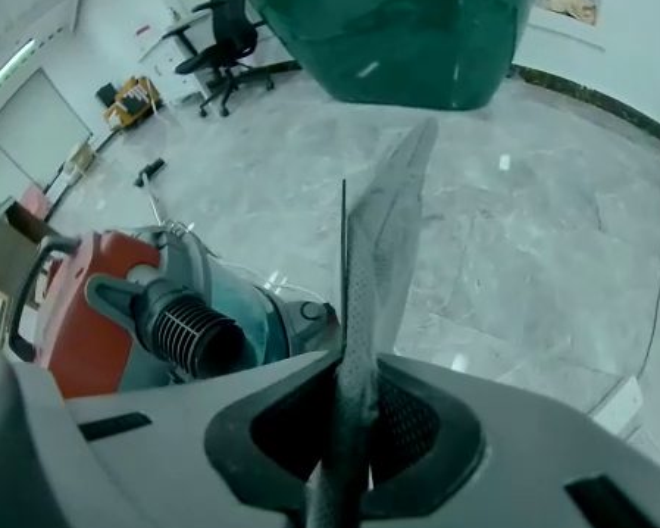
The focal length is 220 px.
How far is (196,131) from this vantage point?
1.365m

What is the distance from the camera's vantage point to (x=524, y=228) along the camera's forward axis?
45.8 centimetres

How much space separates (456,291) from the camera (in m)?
0.453

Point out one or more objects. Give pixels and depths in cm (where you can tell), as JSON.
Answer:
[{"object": "red vacuum cleaner", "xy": [90, 311]}, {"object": "floor", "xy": [538, 234], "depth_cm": 43.8}]

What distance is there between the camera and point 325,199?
0.680m

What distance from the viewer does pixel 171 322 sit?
142 millimetres

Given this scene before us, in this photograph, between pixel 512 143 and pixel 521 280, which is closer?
pixel 521 280

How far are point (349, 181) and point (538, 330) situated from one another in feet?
2.161

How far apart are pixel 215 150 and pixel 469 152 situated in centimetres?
124.0

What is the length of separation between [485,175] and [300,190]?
606mm

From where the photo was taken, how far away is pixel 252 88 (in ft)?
4.886

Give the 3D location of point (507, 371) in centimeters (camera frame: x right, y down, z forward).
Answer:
(35.3, 22.6, 35.1)

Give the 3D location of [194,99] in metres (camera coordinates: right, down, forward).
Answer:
(-1.634, -1.887, 2.007)

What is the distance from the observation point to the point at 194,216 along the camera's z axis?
846 mm

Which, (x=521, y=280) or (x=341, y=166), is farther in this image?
(x=341, y=166)

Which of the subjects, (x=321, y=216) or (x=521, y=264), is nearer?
(x=521, y=264)

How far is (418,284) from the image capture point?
1.597ft

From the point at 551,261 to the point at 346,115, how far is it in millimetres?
967
